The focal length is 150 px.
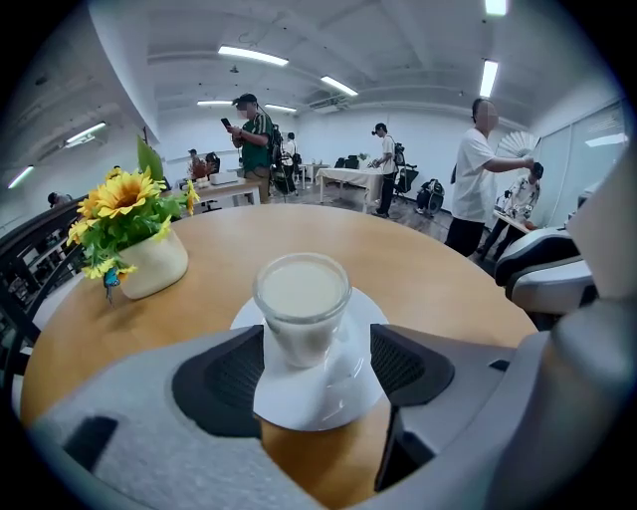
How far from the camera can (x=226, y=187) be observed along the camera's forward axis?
3.012 ft

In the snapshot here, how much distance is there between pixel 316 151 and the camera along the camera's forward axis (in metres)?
5.33

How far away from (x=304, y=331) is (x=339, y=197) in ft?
13.31

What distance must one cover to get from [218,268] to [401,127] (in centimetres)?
543.3

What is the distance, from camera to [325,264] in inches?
3.80

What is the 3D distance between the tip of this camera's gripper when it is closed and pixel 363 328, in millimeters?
50

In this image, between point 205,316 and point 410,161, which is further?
point 410,161

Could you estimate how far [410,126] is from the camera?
3.12 meters

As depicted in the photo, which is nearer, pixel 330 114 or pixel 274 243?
pixel 274 243

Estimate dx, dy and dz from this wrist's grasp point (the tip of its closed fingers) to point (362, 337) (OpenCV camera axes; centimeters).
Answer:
(3.4, 2.7, 1.9)

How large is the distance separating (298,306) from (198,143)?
6.39m

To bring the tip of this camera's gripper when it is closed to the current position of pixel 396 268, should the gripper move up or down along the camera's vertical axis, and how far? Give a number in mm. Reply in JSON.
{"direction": "up", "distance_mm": 27}

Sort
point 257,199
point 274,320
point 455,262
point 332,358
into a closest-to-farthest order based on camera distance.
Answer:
point 274,320
point 332,358
point 455,262
point 257,199

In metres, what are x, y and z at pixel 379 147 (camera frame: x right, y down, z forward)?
(1.917, -3.269, 3.955)

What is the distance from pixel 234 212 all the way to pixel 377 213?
2.88m

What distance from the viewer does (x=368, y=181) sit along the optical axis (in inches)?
92.51

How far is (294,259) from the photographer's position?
99 mm

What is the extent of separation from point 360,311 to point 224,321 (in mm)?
149

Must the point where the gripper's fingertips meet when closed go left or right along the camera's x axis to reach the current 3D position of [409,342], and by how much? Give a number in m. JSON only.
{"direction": "right", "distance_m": 0.033}

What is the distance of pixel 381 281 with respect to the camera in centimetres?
20.2

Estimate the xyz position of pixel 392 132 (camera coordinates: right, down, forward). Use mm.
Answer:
(2215, -3566, 3513)

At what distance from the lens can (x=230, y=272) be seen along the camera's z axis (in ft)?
0.68

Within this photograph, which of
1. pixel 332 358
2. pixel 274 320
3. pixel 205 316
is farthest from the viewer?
pixel 205 316

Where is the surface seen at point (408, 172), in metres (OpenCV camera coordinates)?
(2.545, -2.246, 3.580)

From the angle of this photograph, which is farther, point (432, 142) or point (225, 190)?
point (432, 142)

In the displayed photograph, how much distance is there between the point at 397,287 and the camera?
0.19m

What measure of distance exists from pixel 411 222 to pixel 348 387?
3181 millimetres
